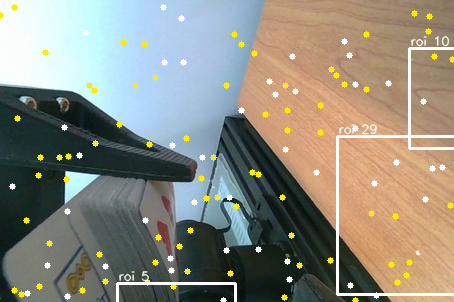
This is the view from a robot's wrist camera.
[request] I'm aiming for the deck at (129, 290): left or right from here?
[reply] Left.
